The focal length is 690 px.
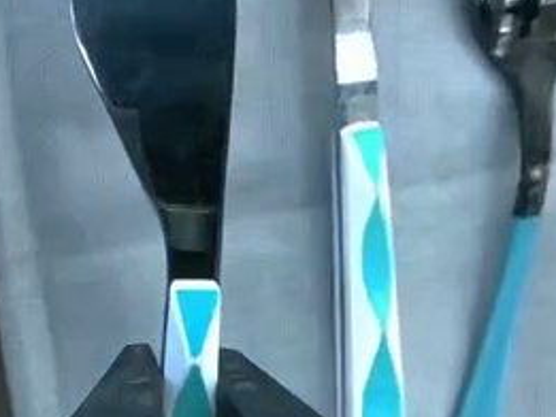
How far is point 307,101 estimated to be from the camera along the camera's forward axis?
0.376 feet

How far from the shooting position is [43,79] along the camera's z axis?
98 mm

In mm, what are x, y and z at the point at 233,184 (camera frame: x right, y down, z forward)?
(-8, -4, 114)

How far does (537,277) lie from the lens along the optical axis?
14.4 centimetres

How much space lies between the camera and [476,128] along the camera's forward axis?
129 mm

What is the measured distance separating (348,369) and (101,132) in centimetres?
6.0

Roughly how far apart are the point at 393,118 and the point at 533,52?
0.082ft

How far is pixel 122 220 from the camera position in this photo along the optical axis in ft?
0.355

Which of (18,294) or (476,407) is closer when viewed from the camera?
(18,294)

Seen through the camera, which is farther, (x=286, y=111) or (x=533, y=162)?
(x=533, y=162)

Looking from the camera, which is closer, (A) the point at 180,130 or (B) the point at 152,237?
(A) the point at 180,130

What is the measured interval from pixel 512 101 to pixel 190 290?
0.070m

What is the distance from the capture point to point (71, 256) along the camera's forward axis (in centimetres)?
10.7

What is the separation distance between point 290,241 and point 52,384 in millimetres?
48

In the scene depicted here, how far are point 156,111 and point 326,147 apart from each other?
0.126 ft

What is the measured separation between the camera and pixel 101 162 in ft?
0.343

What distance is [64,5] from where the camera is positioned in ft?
0.317

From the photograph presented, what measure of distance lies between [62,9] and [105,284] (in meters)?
0.043

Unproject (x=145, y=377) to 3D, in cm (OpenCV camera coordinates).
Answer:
(-1.8, 2.3, 9.0)

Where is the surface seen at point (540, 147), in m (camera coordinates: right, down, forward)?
(0.044, -0.010, 0.134)

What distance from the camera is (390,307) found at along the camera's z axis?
0.124 meters

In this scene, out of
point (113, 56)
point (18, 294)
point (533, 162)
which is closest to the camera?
point (113, 56)

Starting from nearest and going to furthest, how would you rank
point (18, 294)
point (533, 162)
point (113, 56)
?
point (113, 56)
point (18, 294)
point (533, 162)
